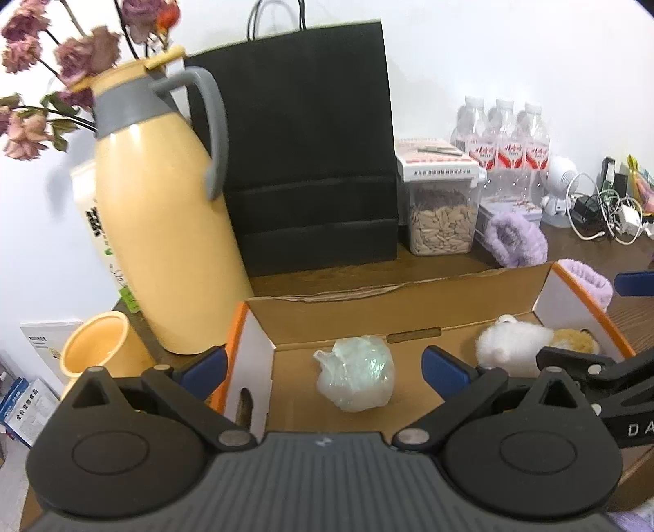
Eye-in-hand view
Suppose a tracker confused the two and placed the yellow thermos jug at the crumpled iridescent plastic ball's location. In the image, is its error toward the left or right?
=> Right
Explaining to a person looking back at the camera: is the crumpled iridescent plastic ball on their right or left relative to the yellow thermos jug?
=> Left
